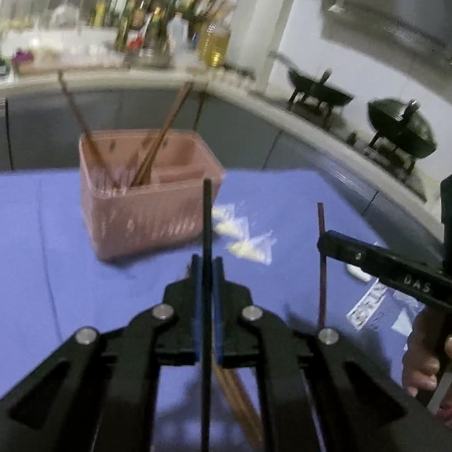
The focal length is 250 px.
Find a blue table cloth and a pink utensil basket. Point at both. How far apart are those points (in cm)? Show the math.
Blue table cloth: at (2, 258), depth ≈ 21.7 cm
Pink utensil basket: at (142, 203), depth ≈ 24.5 cm
Gap in the image plane ≈ 19.3 cm
Depth gap = 24.5 − 21.7 = 2.8 cm
Straight-line distance = √(gap in the image plane² + depth gap²) = √(19.3² + 2.8²) = 19.5 cm
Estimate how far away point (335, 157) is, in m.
0.64
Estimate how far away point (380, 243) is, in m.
0.49
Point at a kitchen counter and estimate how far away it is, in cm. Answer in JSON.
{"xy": [130, 75], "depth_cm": 68.8}
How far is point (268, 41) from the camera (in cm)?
106.8
